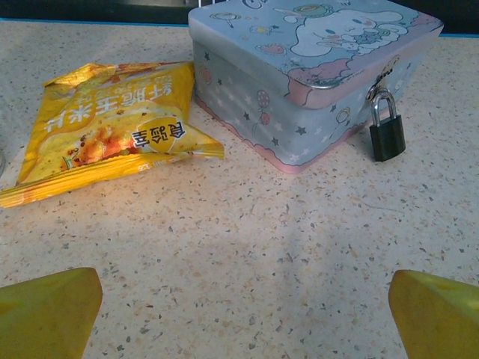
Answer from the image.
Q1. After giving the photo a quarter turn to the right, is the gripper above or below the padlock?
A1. above

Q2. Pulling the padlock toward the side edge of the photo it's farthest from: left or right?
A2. left

